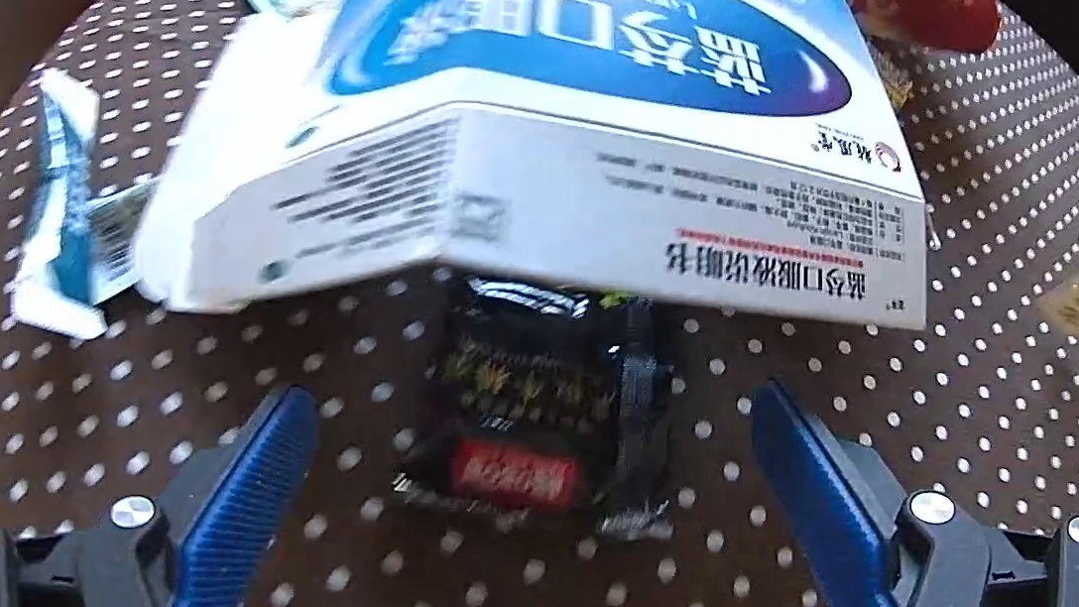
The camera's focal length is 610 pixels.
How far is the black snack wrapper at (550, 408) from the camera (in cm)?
12.6
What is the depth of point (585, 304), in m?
0.13
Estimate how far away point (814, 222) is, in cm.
10.0
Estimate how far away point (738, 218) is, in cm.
9.7
